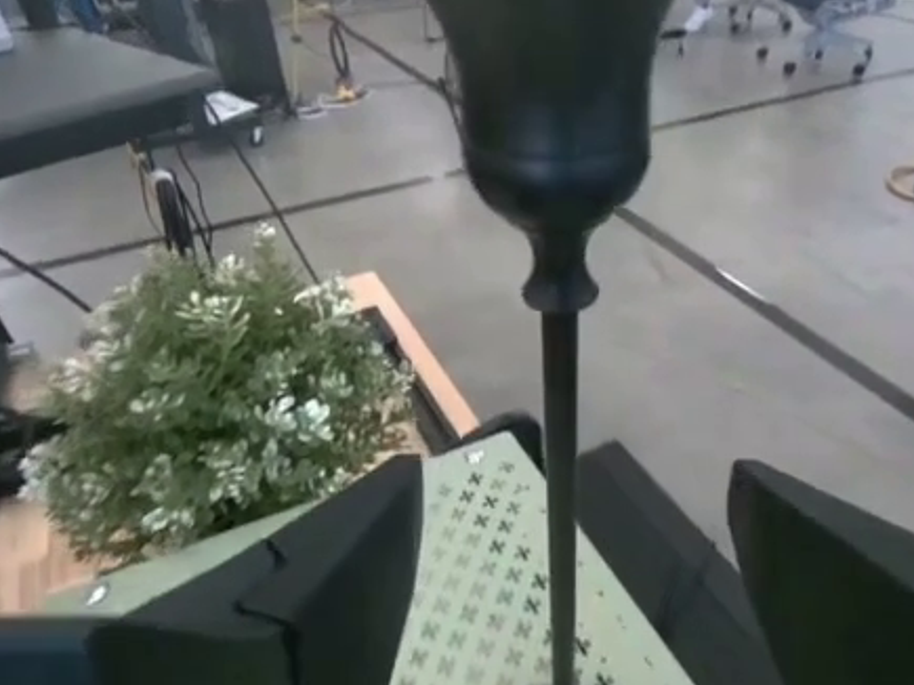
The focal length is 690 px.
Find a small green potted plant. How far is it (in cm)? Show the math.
Pixel: (230, 398)
Edge pixels: (51, 521), (348, 296)
Apparent size = √((348 − 51)² + (521 − 296)²) = 373 px
Physical size ≈ 17.4 cm
Depth = focal length × physical size / apparent size = 690 × 17.4 / 373 = 32.2 cm
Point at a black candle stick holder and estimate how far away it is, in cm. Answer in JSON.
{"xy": [551, 47], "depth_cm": 7.5}
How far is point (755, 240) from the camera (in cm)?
247.4
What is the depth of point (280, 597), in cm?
6.2
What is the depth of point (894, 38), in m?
4.249
